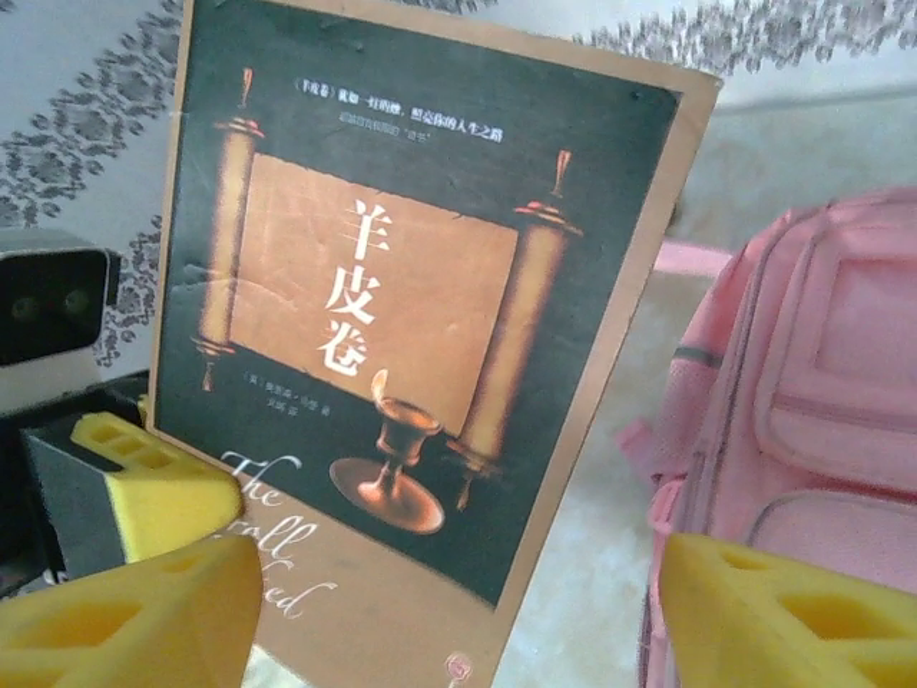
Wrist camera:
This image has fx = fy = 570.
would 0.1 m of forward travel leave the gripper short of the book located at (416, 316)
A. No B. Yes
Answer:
A
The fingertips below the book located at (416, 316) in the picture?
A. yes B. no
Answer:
A
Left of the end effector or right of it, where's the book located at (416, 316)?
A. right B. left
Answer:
B
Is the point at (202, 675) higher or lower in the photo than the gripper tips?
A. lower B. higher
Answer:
A
